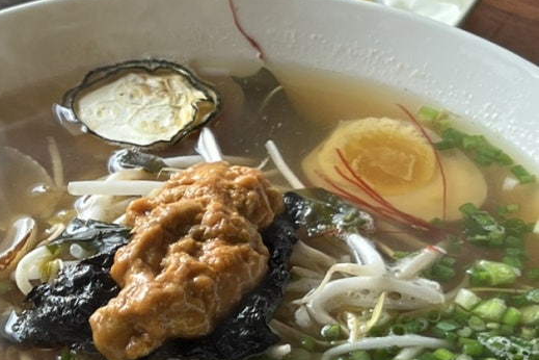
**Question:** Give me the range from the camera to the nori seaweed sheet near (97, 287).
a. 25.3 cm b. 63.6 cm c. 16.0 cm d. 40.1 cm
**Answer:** d

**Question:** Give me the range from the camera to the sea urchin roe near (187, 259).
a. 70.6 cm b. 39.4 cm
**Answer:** b

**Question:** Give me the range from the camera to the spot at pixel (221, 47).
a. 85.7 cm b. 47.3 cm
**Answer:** b

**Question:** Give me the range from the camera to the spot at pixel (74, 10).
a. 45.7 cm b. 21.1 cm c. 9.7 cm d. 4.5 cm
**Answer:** a

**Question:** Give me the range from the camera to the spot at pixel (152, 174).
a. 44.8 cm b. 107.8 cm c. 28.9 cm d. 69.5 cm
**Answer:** a

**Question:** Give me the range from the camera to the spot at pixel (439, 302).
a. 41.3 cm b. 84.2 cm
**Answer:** a

